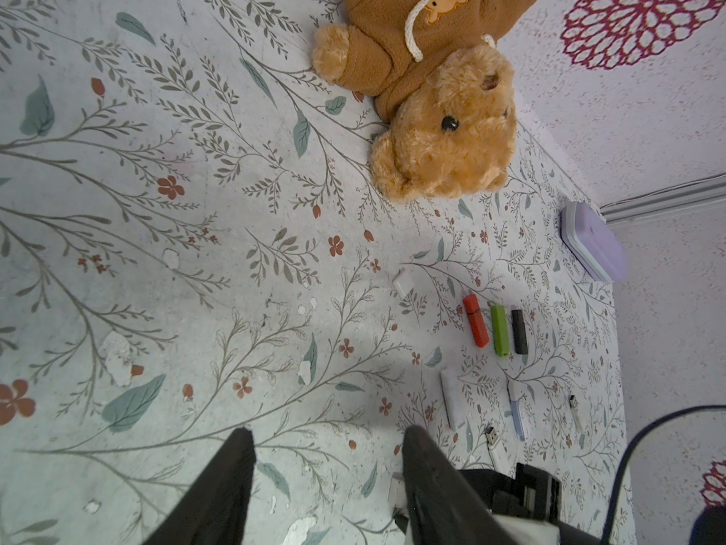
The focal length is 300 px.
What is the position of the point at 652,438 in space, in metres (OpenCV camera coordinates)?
(0.574, 0.309, 0.666)

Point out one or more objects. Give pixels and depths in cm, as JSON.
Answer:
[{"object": "red drive", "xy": [475, 326], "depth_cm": 35.1}, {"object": "white drive", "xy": [452, 398], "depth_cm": 31.3}]

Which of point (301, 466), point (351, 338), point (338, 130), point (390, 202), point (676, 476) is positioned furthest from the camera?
point (676, 476)

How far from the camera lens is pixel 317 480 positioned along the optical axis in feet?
0.706

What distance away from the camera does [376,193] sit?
0.291 metres

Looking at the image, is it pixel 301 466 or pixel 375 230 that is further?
pixel 375 230

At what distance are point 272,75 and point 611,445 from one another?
708 mm

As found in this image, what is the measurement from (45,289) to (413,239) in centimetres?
27.6

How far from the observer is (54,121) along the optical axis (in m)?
0.151

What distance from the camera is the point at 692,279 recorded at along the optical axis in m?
0.696

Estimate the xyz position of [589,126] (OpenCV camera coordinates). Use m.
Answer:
(0.412, -0.251, 0.598)

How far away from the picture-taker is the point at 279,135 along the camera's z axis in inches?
9.30

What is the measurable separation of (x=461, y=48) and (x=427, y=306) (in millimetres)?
215

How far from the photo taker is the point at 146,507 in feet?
0.505

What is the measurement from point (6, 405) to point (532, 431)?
0.481 m

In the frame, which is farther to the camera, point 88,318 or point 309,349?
point 309,349

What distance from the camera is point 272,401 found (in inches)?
8.02

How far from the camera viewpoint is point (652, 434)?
668mm
